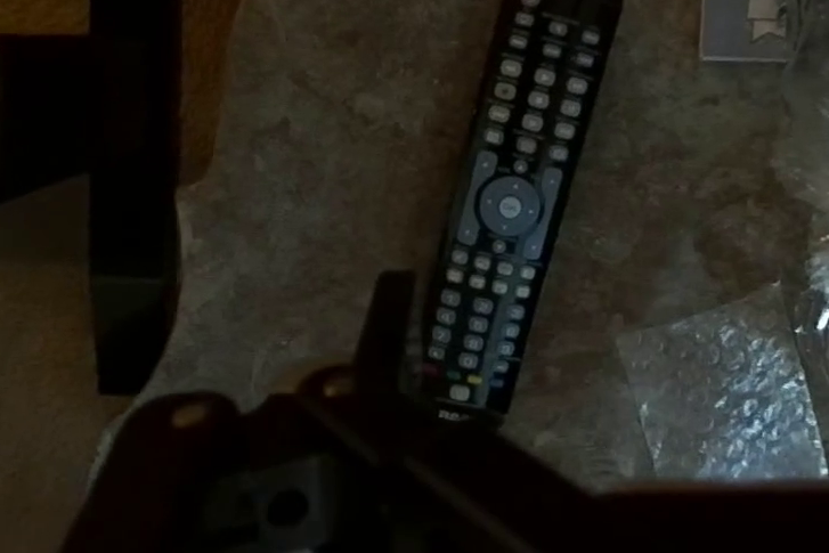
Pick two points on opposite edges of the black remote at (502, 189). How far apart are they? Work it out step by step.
True span ≈ 4.6 cm
Edge pixels: (460, 178), (564, 207)
Span in the image = √((564 - 460)² + (207 - 178)²) = 108 px
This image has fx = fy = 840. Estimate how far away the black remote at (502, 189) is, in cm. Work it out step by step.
Depth = focal length × true span / span in the image = 840 × 4.6 / 108 = 35.8 cm
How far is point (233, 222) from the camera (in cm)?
37.6
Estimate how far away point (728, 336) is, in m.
0.392
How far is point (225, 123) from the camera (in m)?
0.368
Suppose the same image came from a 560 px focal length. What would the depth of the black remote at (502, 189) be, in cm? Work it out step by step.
Depth = focal length × true span / span in the image = 560 × 4.6 / 108 = 23.9 cm
